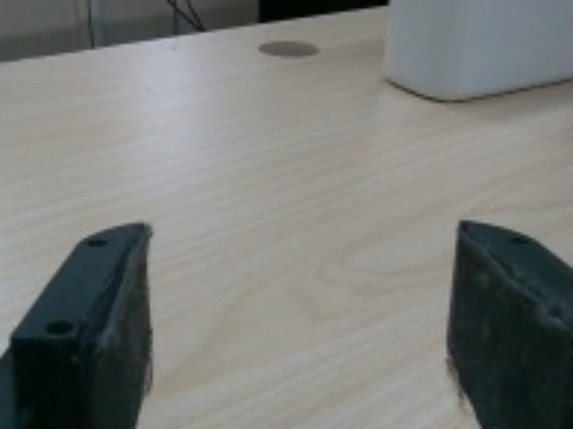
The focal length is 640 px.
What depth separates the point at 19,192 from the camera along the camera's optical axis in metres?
0.279

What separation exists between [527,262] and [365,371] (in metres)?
0.111

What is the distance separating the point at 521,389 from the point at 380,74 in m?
0.399

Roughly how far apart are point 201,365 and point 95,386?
121mm

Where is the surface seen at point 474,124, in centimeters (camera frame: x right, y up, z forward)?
(11.0, 5.3, 38.1)

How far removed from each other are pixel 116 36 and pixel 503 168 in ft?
5.192

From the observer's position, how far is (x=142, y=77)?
43.3 centimetres

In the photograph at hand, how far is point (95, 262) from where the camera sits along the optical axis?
0.287ft

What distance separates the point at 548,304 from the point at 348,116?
31.3cm

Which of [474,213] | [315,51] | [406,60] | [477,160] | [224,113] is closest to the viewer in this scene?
[474,213]

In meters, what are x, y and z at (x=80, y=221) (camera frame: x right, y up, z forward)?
(-0.085, -0.003, 0.258)

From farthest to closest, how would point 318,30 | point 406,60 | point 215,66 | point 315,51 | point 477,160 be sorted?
1. point 318,30
2. point 315,51
3. point 215,66
4. point 406,60
5. point 477,160

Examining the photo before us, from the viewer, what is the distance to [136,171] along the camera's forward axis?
0.303 metres

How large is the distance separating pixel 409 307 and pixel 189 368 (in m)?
0.080

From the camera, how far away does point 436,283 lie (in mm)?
236

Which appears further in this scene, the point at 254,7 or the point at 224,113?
the point at 254,7

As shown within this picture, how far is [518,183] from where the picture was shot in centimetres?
31.2

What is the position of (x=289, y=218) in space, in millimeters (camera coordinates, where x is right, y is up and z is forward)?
(1, -2, 271)

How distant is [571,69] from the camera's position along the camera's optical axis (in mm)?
445

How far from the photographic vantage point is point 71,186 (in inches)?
11.23

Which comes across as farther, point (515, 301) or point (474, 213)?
point (474, 213)

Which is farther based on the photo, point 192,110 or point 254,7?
point 254,7

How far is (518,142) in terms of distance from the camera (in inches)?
14.16
